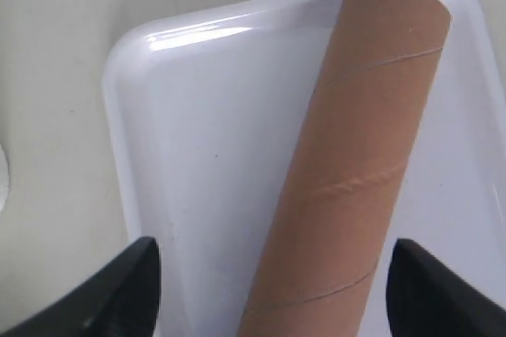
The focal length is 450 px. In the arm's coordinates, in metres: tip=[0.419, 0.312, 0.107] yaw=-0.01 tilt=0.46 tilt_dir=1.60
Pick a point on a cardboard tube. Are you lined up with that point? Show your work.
Cardboard tube: pixel (296, 336)
Where the gripper would land: (277, 244)
Error right in the picture ≈ 0.008 m
Error up in the picture ≈ -0.035 m
Picture right, in the arm's axes = (cos(yaw), sin(yaw)) = (cos(-0.01), sin(-0.01)) = (1.000, -0.010)
Picture up, in the arm's axes = (-sin(yaw), cos(yaw)) = (0.010, 1.000)
Move = error right · picture right + error up · picture up = 0.008 · (1.000, -0.010) + (-0.035) · (0.010, 1.000) = (0.008, -0.035) m
New position = tip + move = (0.419, 0.312) + (0.008, -0.035) = (0.427, 0.277) m
Distance to move = √(0.008² + (-0.035)²) = 0.036 m
Lined up (within 0.02 m)? 0.036 ≥ 0.02, so no
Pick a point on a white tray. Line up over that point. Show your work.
White tray: pixel (208, 88)
Where the gripper would land: (277, 244)
Error right in the picture ≈ -0.038 m
Error up in the picture ≈ 0.076 m
Picture right, in the arm's axes = (cos(yaw), sin(yaw)) = (cos(-0.01), sin(-0.01)) = (1.000, -0.010)
Picture up, in the arm's axes = (-sin(yaw), cos(yaw)) = (0.010, 1.000)
Move = error right · picture right + error up · picture up = -0.038 · (1.000, -0.010) + 0.076 · (0.010, 1.000) = (-0.037, 0.076) m
New position = tip + move = (0.419, 0.312) + (-0.037, 0.076) = (0.382, 0.388) m
Distance to move = √((-0.037)² + 0.076²) = 0.085 m
Lined up before moving (within 0.02 m)? 0.085 ≥ 0.02, so no
